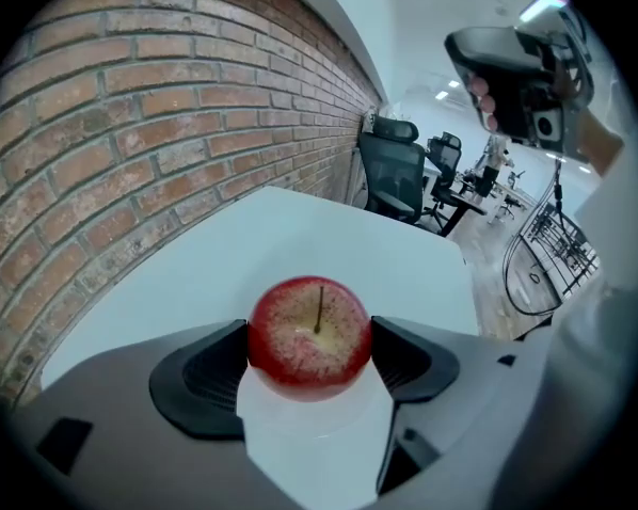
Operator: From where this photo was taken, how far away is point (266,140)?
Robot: Approx. 409 millimeters.
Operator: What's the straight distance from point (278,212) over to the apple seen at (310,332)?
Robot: Approx. 349 millimeters.
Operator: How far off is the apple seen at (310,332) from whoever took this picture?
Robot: Approx. 69 millimeters.
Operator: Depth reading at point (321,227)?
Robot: Approx. 342 millimeters.
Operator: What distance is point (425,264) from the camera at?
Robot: Approx. 283 millimeters.
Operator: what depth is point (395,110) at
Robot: Approx. 1963 millimeters.
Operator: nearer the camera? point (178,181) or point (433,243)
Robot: Point (178,181).
